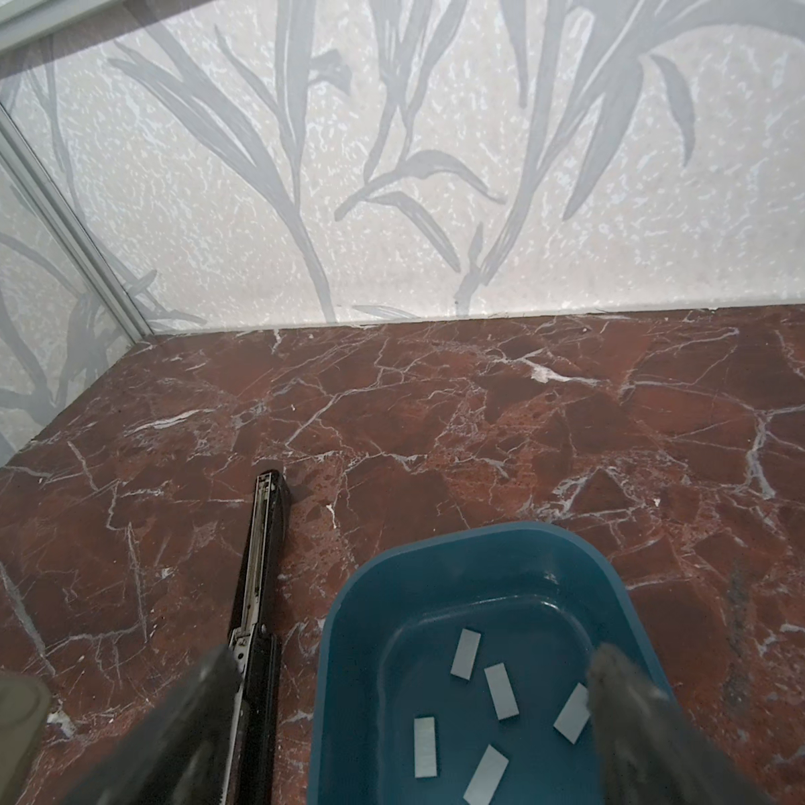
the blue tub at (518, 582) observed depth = 296 mm
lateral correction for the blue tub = Right
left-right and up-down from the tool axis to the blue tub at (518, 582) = 76 mm to the right, 142 mm down
